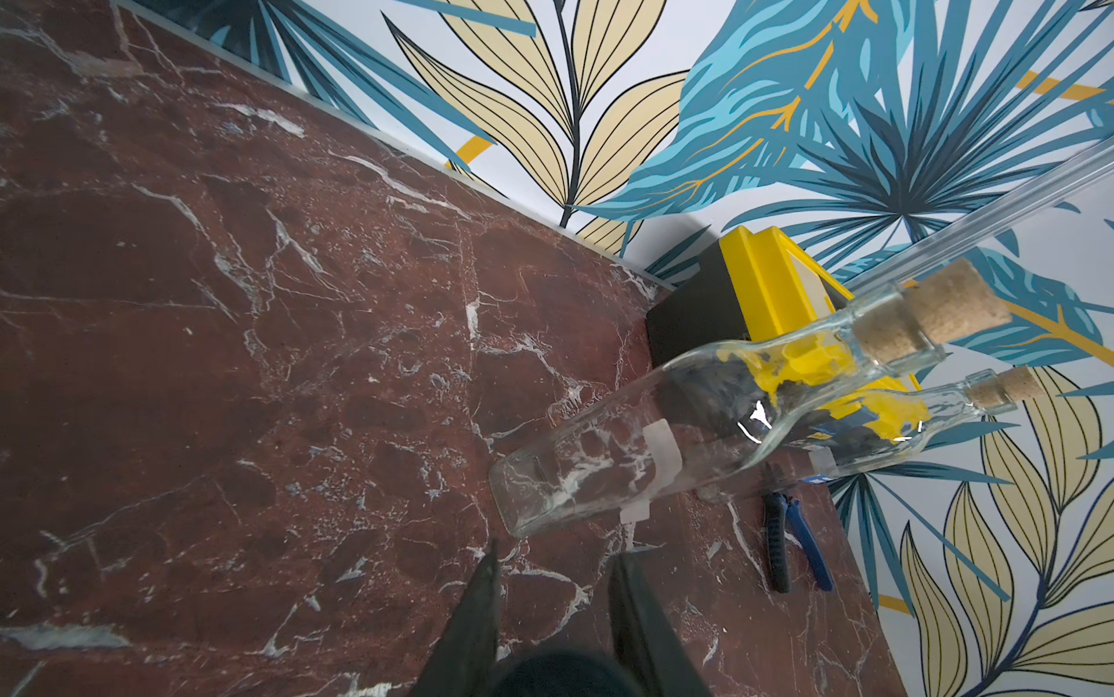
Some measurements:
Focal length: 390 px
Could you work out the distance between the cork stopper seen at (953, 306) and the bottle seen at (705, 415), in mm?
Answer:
approx. 86 millimeters
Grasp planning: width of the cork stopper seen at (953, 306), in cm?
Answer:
approx. 1.9 centimeters
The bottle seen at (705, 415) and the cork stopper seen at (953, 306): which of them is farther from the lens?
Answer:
the bottle
